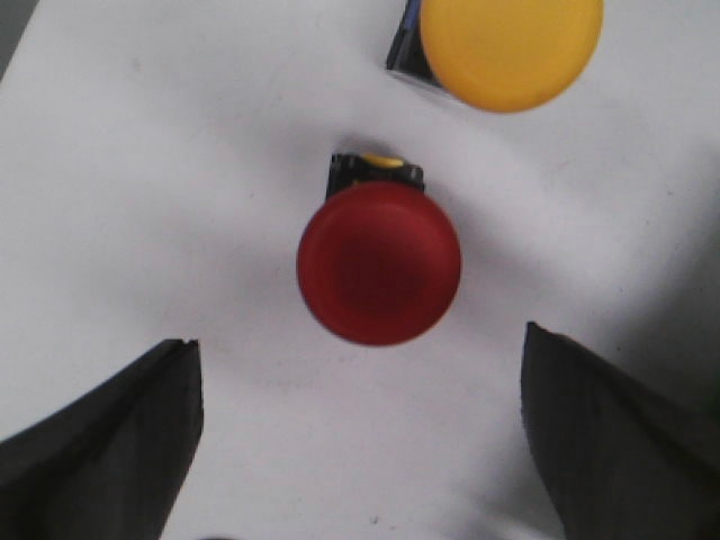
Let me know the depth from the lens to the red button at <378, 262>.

12.8 centimeters

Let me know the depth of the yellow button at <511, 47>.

11.8 centimeters

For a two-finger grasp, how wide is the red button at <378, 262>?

3.8 centimeters

